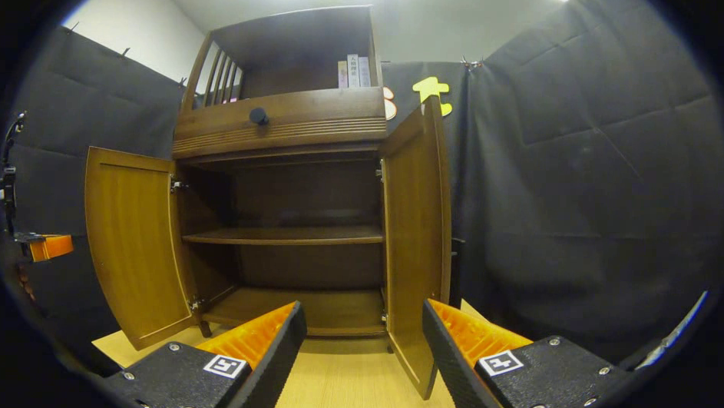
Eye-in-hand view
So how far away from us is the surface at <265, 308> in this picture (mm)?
703 mm.

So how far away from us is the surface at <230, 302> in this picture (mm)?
717 mm.

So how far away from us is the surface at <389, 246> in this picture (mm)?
533 mm.

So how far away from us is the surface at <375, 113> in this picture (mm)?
540 mm.

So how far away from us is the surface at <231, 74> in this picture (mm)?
823 mm.

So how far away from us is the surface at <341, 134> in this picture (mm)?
535 mm.

